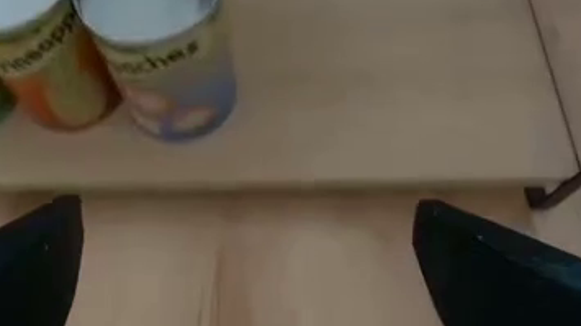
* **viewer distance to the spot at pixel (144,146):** 29.9 centimetres
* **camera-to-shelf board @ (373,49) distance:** 33.0 centimetres
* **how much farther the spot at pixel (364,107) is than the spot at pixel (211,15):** 8.9 centimetres
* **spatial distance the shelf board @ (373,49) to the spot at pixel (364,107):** 4.1 centimetres
